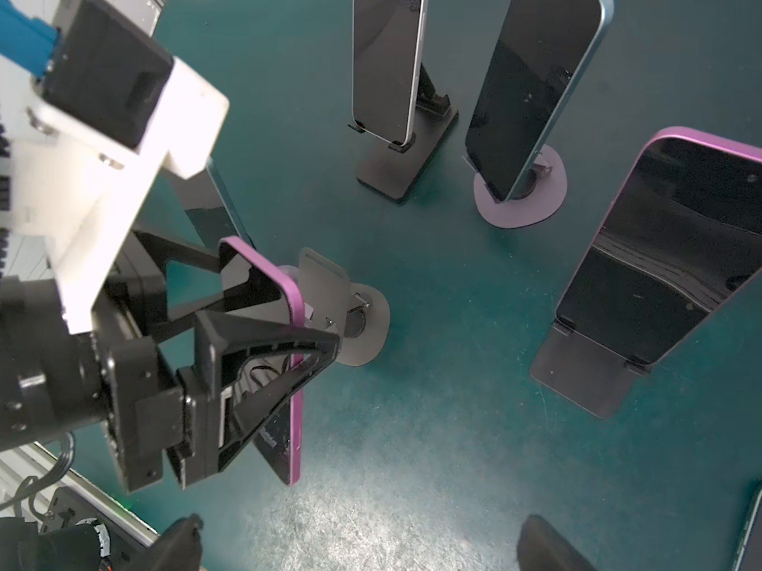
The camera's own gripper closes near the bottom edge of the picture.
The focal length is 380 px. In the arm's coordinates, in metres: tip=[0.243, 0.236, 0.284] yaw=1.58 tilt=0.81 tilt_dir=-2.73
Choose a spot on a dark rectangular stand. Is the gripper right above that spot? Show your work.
Dark rectangular stand: pixel (580, 369)
Going straight down, the gripper lands at: (470, 463)
Gap right in the picture: about 0.095 m
Gap up in the picture: about 0.071 m
Picture right, in the arm's axes = (cos(yaw), sin(yaw)) = (cos(1.58), sin(1.58)) = (-0.009, 1.000)
Picture up, in the arm's axes = (-sin(yaw), cos(yaw)) = (-1.000, -0.009)
Move = gap right * picture right + gap up * picture up = 0.095 * (-0.009, 1.000) + 0.071 * (-1.000, -0.009) = (-0.072, 0.094) m
Goal = tip + move = (0.243, 0.236) + (-0.072, 0.094) = (0.171, 0.330) m
Distance to move = sqrt((-0.072)^2 + 0.094^2) = 0.118 m
Lined up (within 0.02 m)? 0.118 >= 0.02, so no
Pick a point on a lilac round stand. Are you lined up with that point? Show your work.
Lilac round stand: pixel (513, 213)
Going straight down, the gripper lands at: (470, 463)
Gap right in the picture: about 0.058 m
Gap up in the picture: about 0.216 m
Picture right, in the arm's axes = (cos(yaw), sin(yaw)) = (cos(1.58), sin(1.58)) = (-0.009, 1.000)
Picture up, in the arm's axes = (-sin(yaw), cos(yaw)) = (-1.000, -0.009)
Move = gap right * picture right + gap up * picture up = 0.058 * (-0.009, 1.000) + 0.216 * (-1.000, -0.009) = (-0.217, 0.056) m
Goal = tip + move = (0.243, 0.236) + (-0.217, 0.056) = (0.026, 0.292) m
Distance to move = sqrt((-0.217)^2 + 0.056^2) = 0.224 m
Lined up (within 0.02 m)? 0.224 >= 0.02, so no
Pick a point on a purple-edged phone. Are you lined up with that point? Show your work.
Purple-edged phone: pixel (715, 201)
Going straight down, the gripper lands at: (470, 463)
Gap right in the picture: about 0.135 m
Gap up in the picture: about 0.120 m
Picture right, in the arm's axes = (cos(yaw), sin(yaw)) = (cos(1.58), sin(1.58)) = (-0.009, 1.000)
Picture up, in the arm's axes = (-sin(yaw), cos(yaw)) = (-1.000, -0.009)
Move = gap right * picture right + gap up * picture up = 0.135 * (-0.009, 1.000) + 0.120 * (-1.000, -0.009) = (-0.121, 0.134) m
Goal = tip + move = (0.243, 0.236) + (-0.121, 0.134) = (0.122, 0.370) m
Distance to move = sqrt((-0.121)^2 + 0.134^2) = 0.181 m
Lined up (within 0.02 m)? 0.181 >= 0.02, so no
